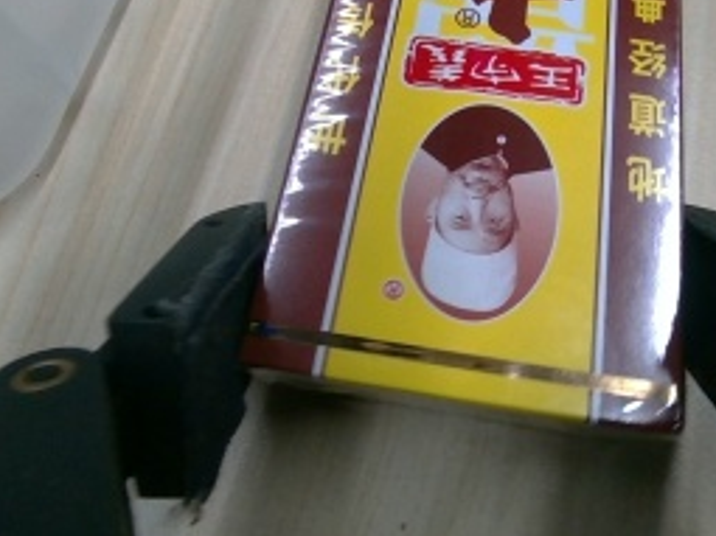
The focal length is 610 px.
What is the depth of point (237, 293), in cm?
7.4
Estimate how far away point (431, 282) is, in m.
0.077
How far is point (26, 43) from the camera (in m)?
0.097
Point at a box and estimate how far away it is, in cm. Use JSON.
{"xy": [473, 268], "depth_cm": 7.7}
